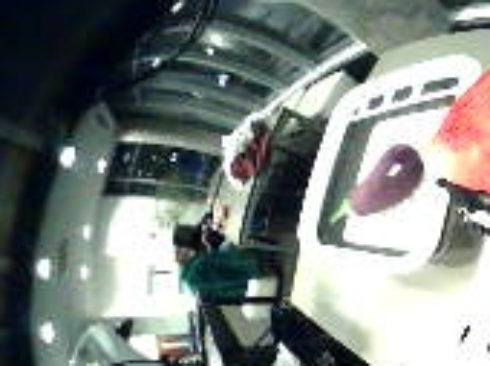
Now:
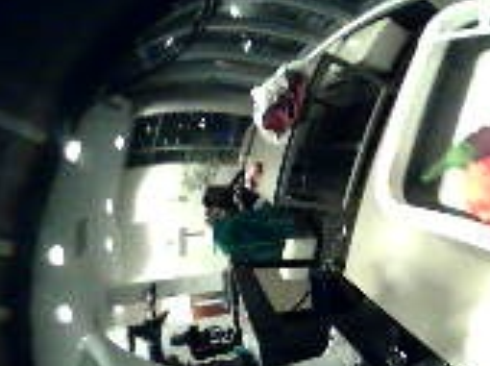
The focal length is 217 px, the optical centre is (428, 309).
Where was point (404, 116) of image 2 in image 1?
[316, 183]
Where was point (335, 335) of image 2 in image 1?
[282, 349]
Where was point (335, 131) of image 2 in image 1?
[296, 177]
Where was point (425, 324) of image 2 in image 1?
[344, 330]
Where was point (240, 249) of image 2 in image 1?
[207, 287]
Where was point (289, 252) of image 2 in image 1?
[253, 290]
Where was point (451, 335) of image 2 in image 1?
[360, 336]
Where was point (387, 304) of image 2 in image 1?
[316, 316]
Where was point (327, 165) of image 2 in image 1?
[286, 210]
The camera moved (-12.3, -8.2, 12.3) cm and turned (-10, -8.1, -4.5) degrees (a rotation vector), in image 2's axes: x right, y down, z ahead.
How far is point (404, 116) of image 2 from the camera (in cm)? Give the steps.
Same point in image 1: (316, 183)
Lens distortion: too large to triangulate
Estimated depth ~ 22.5 cm
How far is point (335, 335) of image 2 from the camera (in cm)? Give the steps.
Same point in image 1: (282, 349)
Lens distortion: too large to triangulate
Estimated depth ~ 49.9 cm
